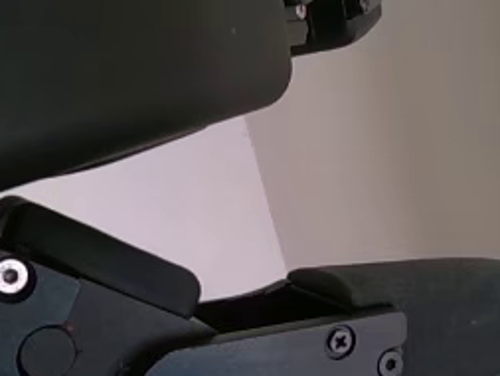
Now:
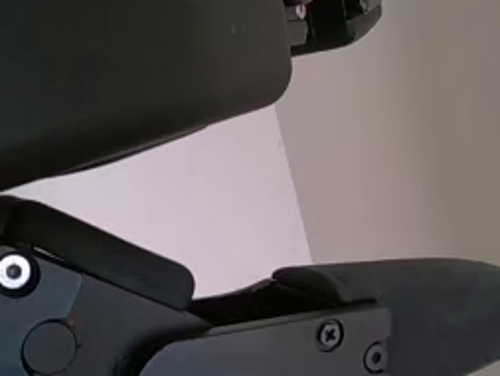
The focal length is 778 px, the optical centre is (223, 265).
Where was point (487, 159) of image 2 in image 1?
[455, 150]
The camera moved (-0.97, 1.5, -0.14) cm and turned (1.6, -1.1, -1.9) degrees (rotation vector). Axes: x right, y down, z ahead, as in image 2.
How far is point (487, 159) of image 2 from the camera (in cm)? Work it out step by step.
In image 1: (455, 150)
Lens distortion: small
Without the rotation = (455, 150) rotated by (-1.6, 1.1, 1.9) degrees = (474, 180)
Shift in y = 180 - 159 = 21 px
Pixels from centre = 180 - 265 = -85 px
Depth = (focal length * move down - pixels from centre * move ahead) / shift = (778 * 1.5 - (-85) * (-0.14)) / 21 = (1167 - 11.9) / 21 = 1155.1 / 21 = 55.0 cm
